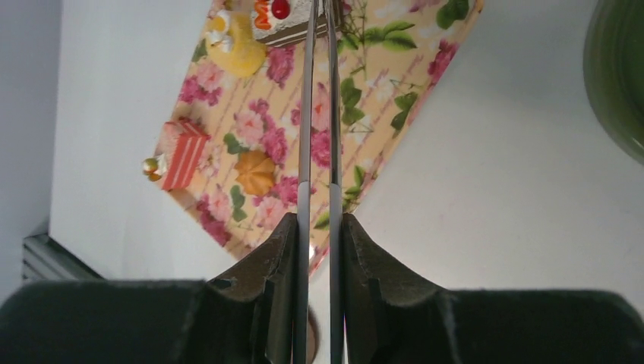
Question: How much do the fingers need to go left or right to get in line with the yellow pastry seen at 235,52, in cm? Leave out the unit. Use signs: + is right.
Answer: -7

Question: What's the approach-axis offset to the yellow pastry seen at 235,52 from the fingertips, in cm? Leave out the unit.
Answer: 17

